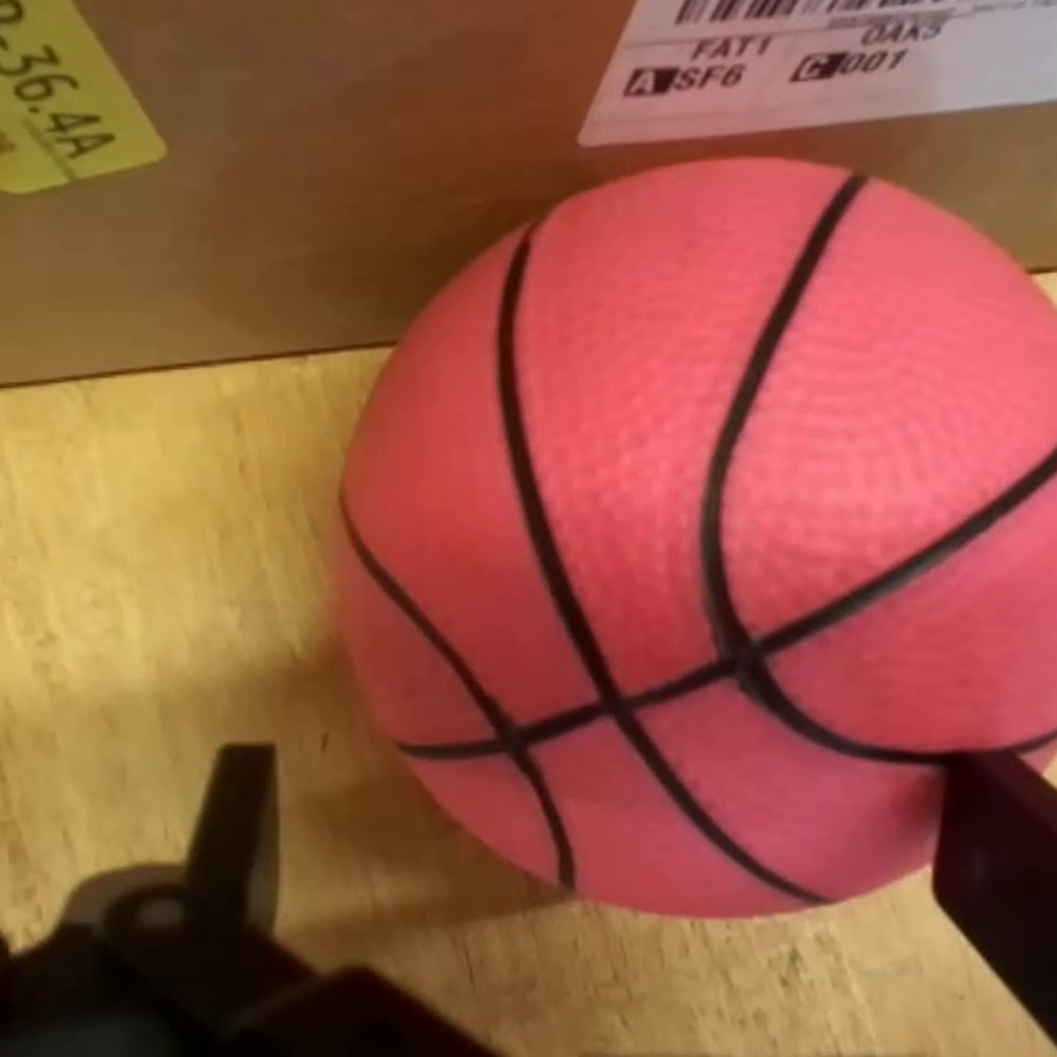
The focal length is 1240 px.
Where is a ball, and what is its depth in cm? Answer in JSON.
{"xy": [732, 570], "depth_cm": 14.2}
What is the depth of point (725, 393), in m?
0.14
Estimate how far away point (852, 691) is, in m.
0.15
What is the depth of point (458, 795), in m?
0.18
